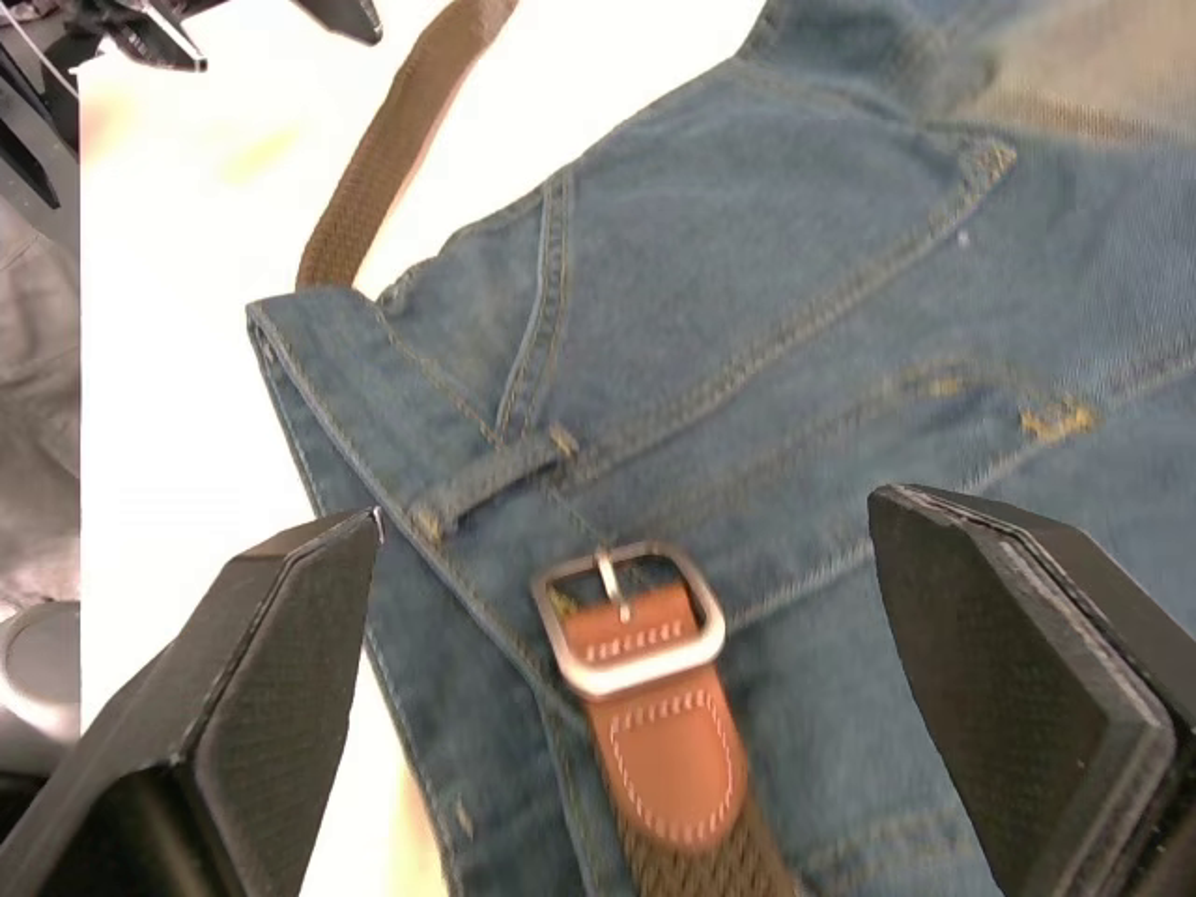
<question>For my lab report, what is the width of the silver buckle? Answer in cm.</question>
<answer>Edge to edge, the silver buckle spans 4.0 centimeters.</answer>
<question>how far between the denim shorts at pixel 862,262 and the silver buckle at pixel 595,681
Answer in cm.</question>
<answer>The segment joining the denim shorts at pixel 862,262 and the silver buckle at pixel 595,681 has a length of 16.9 centimeters.</answer>
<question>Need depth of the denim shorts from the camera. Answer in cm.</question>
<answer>Along the camera's viewing axis, the denim shorts is 24.8 centimeters out.</answer>
